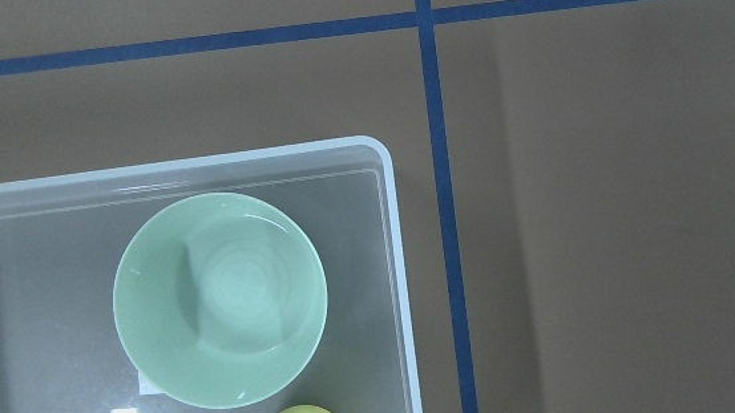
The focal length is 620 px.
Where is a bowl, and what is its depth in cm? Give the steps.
Pixel: (219, 292)
Opposite edges: (219, 193), (219, 408)
Apparent size = 408 - 193 = 215 px
Physical size ~ 12.3 cm
Depth = focal length * physical size / apparent size = 620 * 12.3 / 215 = 35.5 cm
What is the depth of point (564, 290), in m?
0.38
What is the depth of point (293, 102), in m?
0.39
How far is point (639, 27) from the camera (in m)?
0.39
